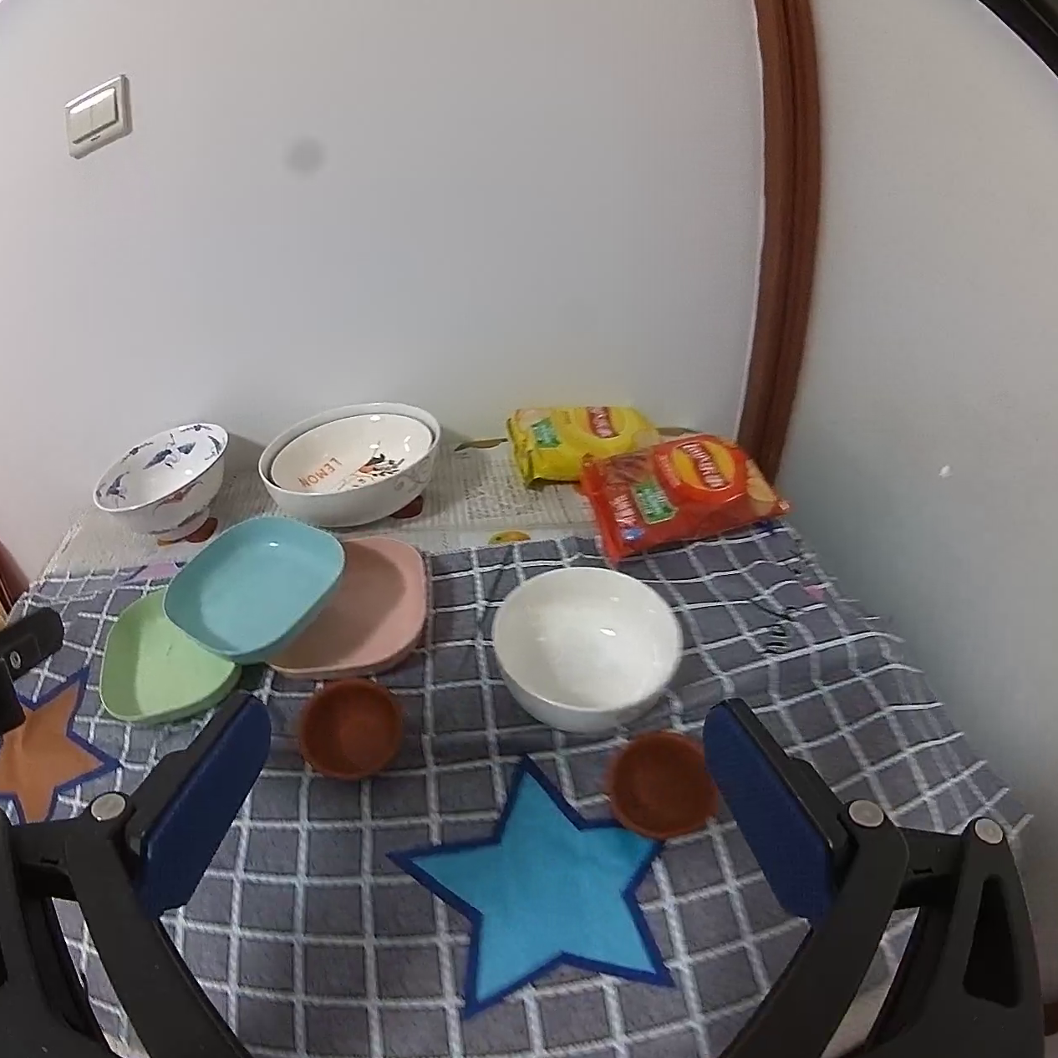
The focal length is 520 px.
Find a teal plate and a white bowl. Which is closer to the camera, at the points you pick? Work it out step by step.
Teal plate: pixel (261, 582), depth: about 40.7 cm
White bowl: pixel (586, 642), depth: about 36.5 cm
Comparison: 36.5 < 40.7
Closer: white bowl
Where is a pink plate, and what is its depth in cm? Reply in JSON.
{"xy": [373, 619], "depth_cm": 41.5}
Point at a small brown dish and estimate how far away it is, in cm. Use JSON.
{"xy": [353, 717], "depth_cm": 33.4}
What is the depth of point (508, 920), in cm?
23.5
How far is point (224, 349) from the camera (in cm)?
52.6
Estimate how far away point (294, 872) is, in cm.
25.6
